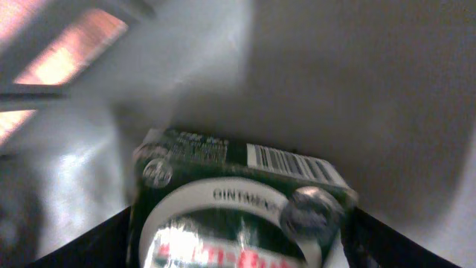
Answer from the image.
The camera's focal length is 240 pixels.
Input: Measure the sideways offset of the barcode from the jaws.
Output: 0.013 m to the right to line up with the barcode.
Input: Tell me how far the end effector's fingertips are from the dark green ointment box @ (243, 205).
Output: Roughly 0.035 m.
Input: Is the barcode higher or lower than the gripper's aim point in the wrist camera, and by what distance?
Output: Offset is 0.031 m up.
